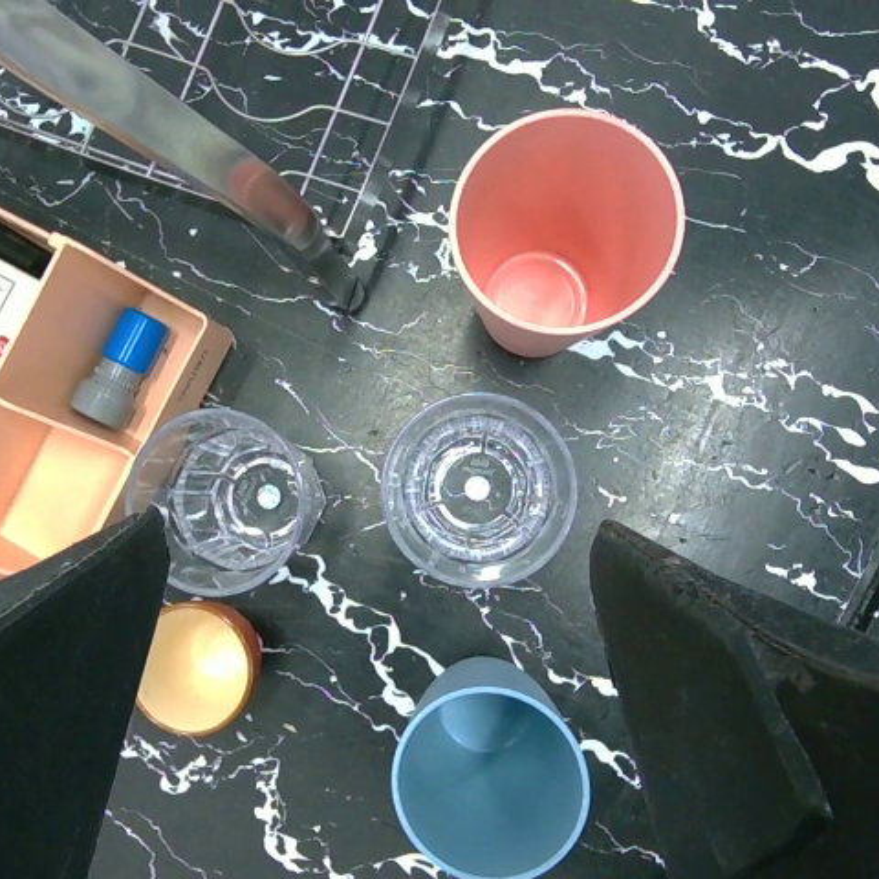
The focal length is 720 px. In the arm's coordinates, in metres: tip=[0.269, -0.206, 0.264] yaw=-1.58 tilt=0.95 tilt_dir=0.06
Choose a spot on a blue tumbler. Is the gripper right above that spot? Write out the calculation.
Blue tumbler: pixel (491, 779)
Where the gripper would land: (420, 515)
Gap right in the picture ≈ 0.036 m
Gap up in the picture ≈ -0.131 m
Picture right, in the arm's axes = (cos(yaw), sin(yaw)) = (cos(-1.58), sin(-1.58)) = (-0.009, -1.000)
Picture up, in the arm's axes = (-sin(yaw), cos(yaw)) = (1.000, -0.009)
Move = gap right × picture right + gap up × picture up = 0.036 × (-0.009, -1.000) + (-0.131) × (1.000, -0.009) = (-0.131, -0.035) m
Target = tip + move = (0.269, -0.206) + (-0.131, -0.035) = (0.138, -0.241) m
Length of the move = √((-0.131)² + (-0.035)²) = 0.136 m
Lined up (within 0.02 m)? 0.136 ≥ 0.02, so no
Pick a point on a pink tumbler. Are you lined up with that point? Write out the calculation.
Pink tumbler: pixel (568, 202)
Where the gripper would land: (420, 515)
Gap right in the picture ≈ 0.070 m
Gap up in the picture ≈ 0.145 m
Picture right, in the arm's axes = (cos(yaw), sin(yaw)) = (cos(-1.58), sin(-1.58)) = (-0.009, -1.000)
Picture up, in the arm's axes = (-sin(yaw), cos(yaw)) = (1.000, -0.009)
Move = gap right × picture right + gap up × picture up = 0.070 × (-0.009, -1.000) + 0.145 × (1.000, -0.009) = (0.144, -0.071) m
Target = tip + move = (0.269, -0.206) + (0.144, -0.071) = (0.413, -0.277) m
Length of the move = √(0.144² + (-0.071)²) = 0.161 m
Lined up (within 0.02 m)? 0.161 ≥ 0.02, so no
